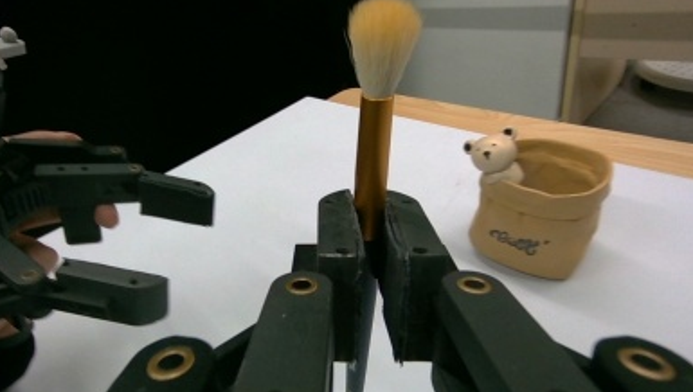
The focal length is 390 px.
Checking pixel (639, 83) against the brush at (375, 119), the one with less depth is the brush at (375, 119).
In camera coordinates, pixel (602, 290) has a depth of 26.5 cm.
From where the picture was taken, pixel (407, 159) is about 44.7 cm away.
Seen from the camera, pixel (571, 87) lies at a depth of 137.2 cm.
Pixel (544, 272) is at a depth of 27.2 cm.
Along the camera's viewing axis, pixel (684, 115) is 148.5 cm out.
